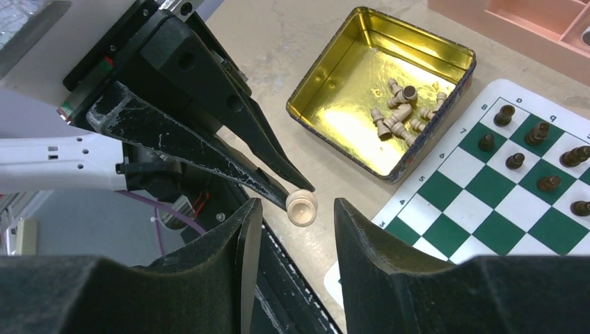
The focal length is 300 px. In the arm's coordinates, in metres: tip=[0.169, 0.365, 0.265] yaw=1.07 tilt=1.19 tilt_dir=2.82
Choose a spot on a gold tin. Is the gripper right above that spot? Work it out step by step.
Gold tin: at (380, 49)
Where the gripper would land: (312, 207)
Gap right in the picture ≈ 0.015 m
Gap up in the picture ≈ 0.251 m
Picture right, in the arm's axes = (cos(yaw), sin(yaw)) = (cos(1.07), sin(1.07)) = (0.480, 0.877)
Picture up, in the arm's axes = (-sin(yaw), cos(yaw)) = (-0.877, 0.480)
Move = gap right * picture right + gap up * picture up = 0.015 * (0.480, 0.877) + 0.251 * (-0.877, 0.480) = (-0.213, 0.134) m
Target = tip + move = (0.169, 0.365) + (-0.213, 0.134) = (-0.044, 0.499) m
Length of the move = sqrt((-0.213)^2 + 0.134^2) = 0.252 m
Lined up (within 0.02 m)? 0.252 >= 0.02, so no
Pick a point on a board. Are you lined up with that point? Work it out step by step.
Board: at (467, 209)
Where the gripper would land: (312, 207)
Gap right in the picture ≈ 0.096 m
Gap up in the picture ≈ 0.023 m
Picture right, in the arm's axes = (cos(yaw), sin(yaw)) = (cos(1.07), sin(1.07)) = (0.480, 0.877)
Picture up, in the arm's axes = (-sin(yaw), cos(yaw)) = (-0.877, 0.480)
Move = gap right * picture right + gap up * picture up = 0.096 * (0.480, 0.877) + 0.023 * (-0.877, 0.480) = (0.026, 0.095) m
Target = tip + move = (0.169, 0.365) + (0.026, 0.095) = (0.195, 0.460) m
Length of the move = sqrt(0.026^2 + 0.095^2) = 0.098 m
Lined up (within 0.02 m)? 0.098 >= 0.02, so no
